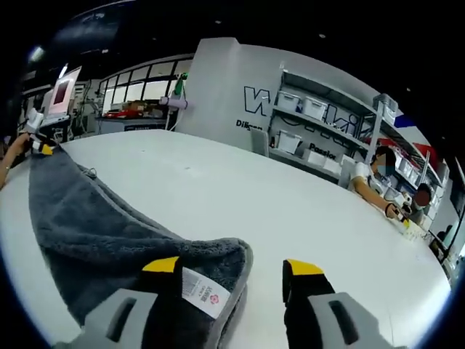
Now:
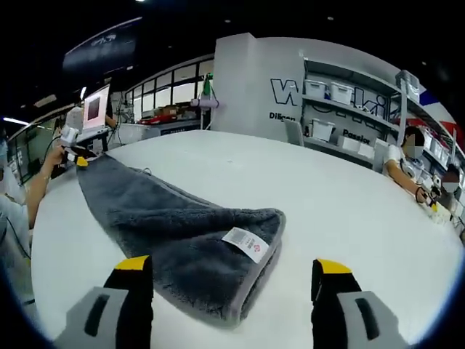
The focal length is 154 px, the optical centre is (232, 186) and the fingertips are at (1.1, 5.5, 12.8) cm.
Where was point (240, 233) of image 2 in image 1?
[191, 278]
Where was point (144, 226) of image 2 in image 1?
[70, 256]
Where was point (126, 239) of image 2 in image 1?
[54, 269]
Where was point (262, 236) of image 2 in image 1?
[221, 282]
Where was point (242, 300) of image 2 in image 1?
out of view
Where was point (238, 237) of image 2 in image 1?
[188, 285]
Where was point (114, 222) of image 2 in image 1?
[41, 243]
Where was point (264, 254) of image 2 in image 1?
[225, 306]
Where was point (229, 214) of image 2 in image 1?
[174, 249]
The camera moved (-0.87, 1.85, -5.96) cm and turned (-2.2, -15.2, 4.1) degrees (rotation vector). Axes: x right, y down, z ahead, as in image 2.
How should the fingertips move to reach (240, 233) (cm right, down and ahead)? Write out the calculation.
In image 1: (191, 278)
Lens distortion: too large to triangulate
Depth by eye ≈ 17.6 cm
Right of the camera = (x - centre x) * depth / focal length = (240 - 232) * 17.6 / 154 = 0.9 cm
Down from the camera = (y - centre y) * depth / focal length = (233 - 186) * 17.6 / 154 = 5.4 cm
Offset = (right, down, depth) - fingertips = (0.9, 5.4, 17.6) - (1.1, 5.5, 12.8) = (-0.2, -0.1, 4.8) cm
If I closed now, would that point be between the fingertips? no
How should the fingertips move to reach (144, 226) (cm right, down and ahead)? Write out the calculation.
In image 1: (70, 256)
Lens distortion: too large to triangulate
Depth by eye ≈ 15.5 cm
Right of the camera ≈ -10.4 cm
Down from the camera ≈ 4.7 cm
Offset = (right, down, depth) - fingertips = (-10.4, 4.7, 15.5) - (1.1, 5.5, 12.8) = (-11.5, -0.8, 2.7) cm
If I closed now, would that point be between the fingertips? no
